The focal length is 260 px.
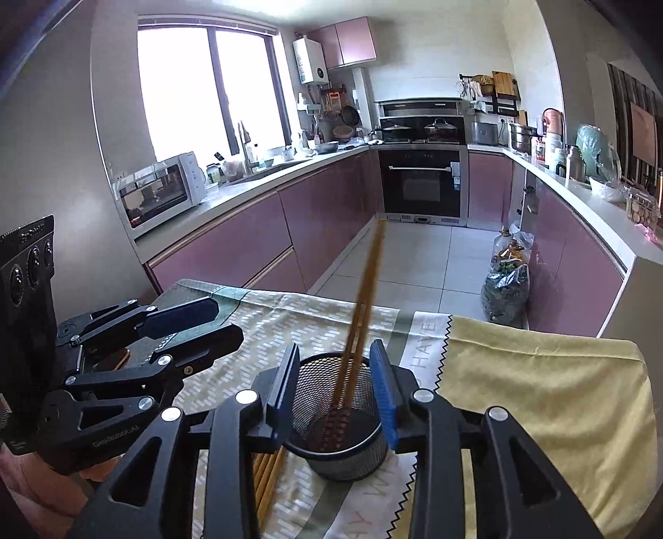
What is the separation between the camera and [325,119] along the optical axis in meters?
2.275

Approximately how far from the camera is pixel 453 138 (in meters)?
1.852

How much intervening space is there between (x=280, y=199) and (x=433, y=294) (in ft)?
3.448

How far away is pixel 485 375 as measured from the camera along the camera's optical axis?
24.1cm

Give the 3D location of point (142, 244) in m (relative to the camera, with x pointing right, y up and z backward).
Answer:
(-0.654, 0.145, -0.688)

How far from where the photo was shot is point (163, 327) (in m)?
0.142

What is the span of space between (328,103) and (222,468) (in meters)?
2.978

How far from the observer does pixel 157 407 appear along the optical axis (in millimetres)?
80

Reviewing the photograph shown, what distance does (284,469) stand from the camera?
201 millimetres

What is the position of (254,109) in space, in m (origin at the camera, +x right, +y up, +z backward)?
(-0.679, 1.531, -1.731)

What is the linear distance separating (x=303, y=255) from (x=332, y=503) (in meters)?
1.370

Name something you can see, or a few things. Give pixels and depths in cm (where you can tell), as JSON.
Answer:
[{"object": "mesh cup", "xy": [338, 415]}, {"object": "cloth-covered counter", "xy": [539, 382], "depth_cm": 20.7}]

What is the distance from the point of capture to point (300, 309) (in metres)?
0.396

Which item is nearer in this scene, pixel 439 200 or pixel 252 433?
pixel 252 433

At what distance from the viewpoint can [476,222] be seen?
6.776 feet

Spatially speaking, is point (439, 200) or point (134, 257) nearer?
point (134, 257)

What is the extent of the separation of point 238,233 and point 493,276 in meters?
1.253

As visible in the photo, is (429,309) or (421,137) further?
(421,137)
